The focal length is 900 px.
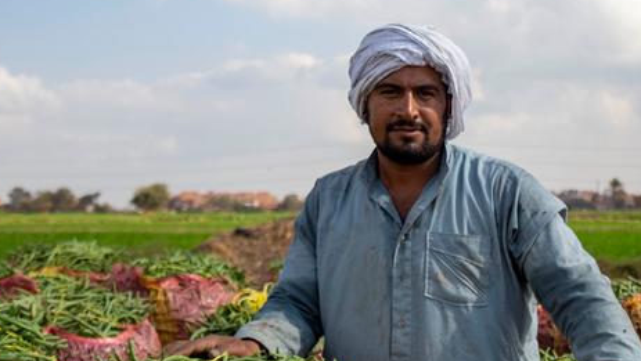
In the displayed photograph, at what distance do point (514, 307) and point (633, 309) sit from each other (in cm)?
316

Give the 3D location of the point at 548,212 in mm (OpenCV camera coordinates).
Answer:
(794, 111, 3061)

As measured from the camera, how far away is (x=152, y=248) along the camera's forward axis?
27.2 metres

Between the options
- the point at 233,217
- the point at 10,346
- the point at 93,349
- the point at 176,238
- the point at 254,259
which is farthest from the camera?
the point at 233,217

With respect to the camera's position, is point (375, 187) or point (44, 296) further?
point (44, 296)

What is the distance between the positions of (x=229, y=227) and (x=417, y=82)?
4945 cm

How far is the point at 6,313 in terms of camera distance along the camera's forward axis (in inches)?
135

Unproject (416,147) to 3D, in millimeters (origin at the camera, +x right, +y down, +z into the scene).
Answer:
(343, -119, 3198)

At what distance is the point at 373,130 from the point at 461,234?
51 centimetres

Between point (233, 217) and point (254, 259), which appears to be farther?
point (233, 217)

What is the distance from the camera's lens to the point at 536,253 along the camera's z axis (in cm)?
300

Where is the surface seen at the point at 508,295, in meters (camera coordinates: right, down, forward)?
(0.66, 0.41, 3.11)

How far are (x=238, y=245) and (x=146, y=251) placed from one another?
5489 mm

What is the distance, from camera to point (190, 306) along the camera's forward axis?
6.80 meters

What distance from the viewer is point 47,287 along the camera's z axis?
5.55m

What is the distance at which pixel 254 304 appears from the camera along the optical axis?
237 inches

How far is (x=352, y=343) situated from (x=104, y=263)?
5620mm

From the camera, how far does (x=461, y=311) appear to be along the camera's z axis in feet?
10.1

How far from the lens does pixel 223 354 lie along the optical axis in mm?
2808

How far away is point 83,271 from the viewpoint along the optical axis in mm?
7803

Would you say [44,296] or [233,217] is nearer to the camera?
[44,296]

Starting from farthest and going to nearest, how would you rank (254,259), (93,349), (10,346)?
(254,259), (93,349), (10,346)

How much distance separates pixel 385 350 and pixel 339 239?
1.53ft
